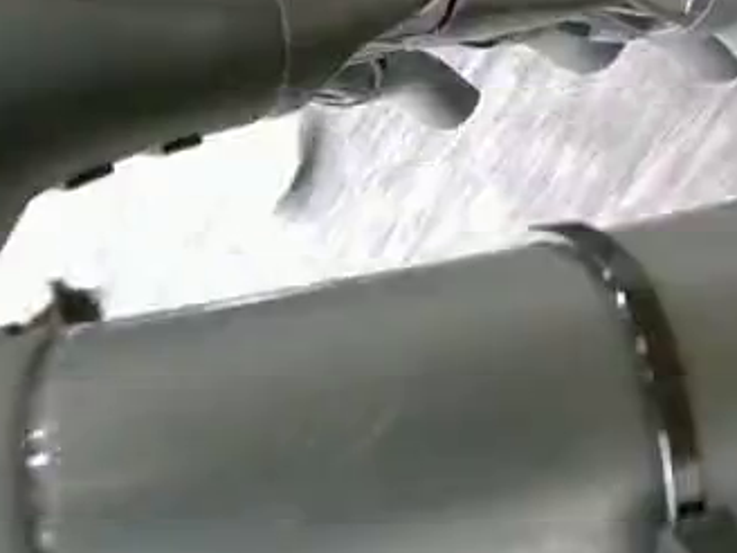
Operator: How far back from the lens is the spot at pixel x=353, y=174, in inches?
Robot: 38.8 in
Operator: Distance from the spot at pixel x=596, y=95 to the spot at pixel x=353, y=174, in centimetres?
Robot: 30.7 cm
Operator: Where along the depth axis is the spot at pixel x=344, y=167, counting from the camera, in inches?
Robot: 39.1 in
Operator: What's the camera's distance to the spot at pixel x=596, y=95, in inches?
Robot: 29.5 in
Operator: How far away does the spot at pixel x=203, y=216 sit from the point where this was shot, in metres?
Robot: 1.200 m
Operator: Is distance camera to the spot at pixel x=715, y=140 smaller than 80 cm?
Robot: yes
